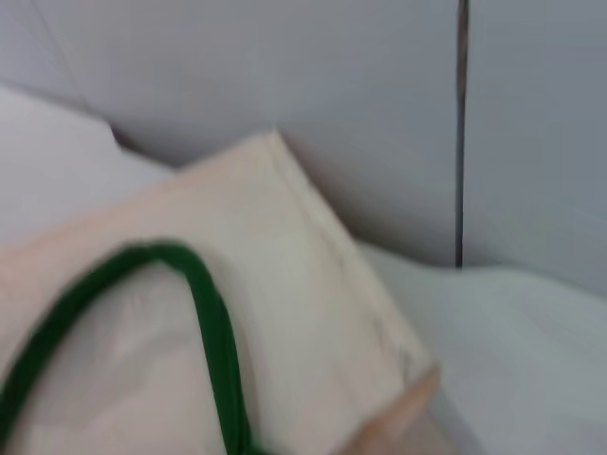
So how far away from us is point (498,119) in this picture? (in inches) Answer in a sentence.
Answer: The distance from the camera to point (498,119) is 11.5 in.
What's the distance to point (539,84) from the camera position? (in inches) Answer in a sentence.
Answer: The distance from the camera to point (539,84) is 10.5 in.
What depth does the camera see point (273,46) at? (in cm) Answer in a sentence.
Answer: From the lens, point (273,46) is about 35.3 cm away.
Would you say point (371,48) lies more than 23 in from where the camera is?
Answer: no
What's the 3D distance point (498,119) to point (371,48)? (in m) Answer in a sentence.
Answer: The segment joining point (498,119) and point (371,48) has a length of 0.077 m.
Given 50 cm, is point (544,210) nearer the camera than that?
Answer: yes
